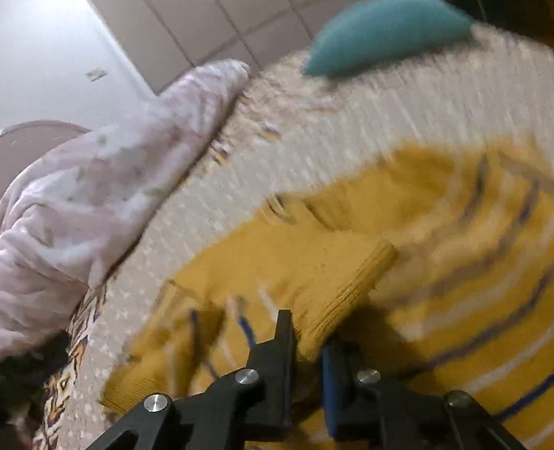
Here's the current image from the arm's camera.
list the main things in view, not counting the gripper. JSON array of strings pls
["mustard striped garment", "pale pink patterned blanket", "teal cushion", "patterned bed sheet"]
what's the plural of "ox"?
Oxen
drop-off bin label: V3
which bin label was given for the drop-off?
V3
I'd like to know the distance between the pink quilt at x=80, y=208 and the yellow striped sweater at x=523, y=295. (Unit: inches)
Approximately 26.7 inches
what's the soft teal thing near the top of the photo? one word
Cushion
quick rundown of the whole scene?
A mustard-yellow garment with dark and pale stripes lies on a bed with a light patterned sheet, and the black gripper fingers are right at it. A pale pink patterned blanket is bunched along the left, and a teal cushion sits at the back.
